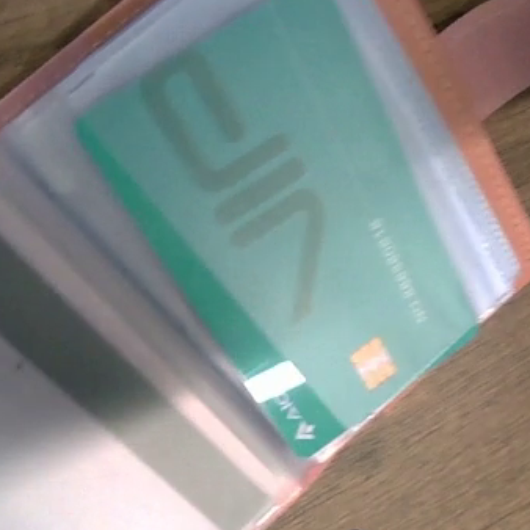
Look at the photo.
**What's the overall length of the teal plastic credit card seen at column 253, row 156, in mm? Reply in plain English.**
Measured along its longest side, the teal plastic credit card seen at column 253, row 156 is about 85 millimetres.

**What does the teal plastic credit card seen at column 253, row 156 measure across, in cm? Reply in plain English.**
Side to side, the width of the teal plastic credit card seen at column 253, row 156 is about 5 centimetres.

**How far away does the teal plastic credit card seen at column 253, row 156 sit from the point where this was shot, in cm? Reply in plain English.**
In camera coordinates, the teal plastic credit card seen at column 253, row 156 has a depth of 12 centimetres.

